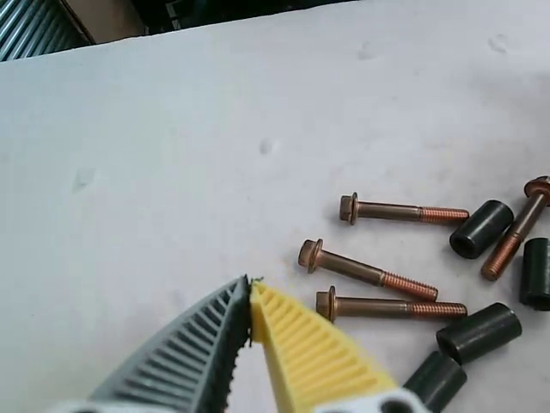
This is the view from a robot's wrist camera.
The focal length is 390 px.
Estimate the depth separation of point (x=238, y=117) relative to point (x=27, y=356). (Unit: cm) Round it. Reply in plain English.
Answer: Estimated 8cm.
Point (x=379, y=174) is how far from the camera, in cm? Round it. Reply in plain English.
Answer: 26cm, roughly.
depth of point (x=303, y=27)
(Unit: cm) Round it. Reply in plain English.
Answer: About 37cm from the camera.
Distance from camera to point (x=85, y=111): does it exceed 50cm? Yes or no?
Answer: no
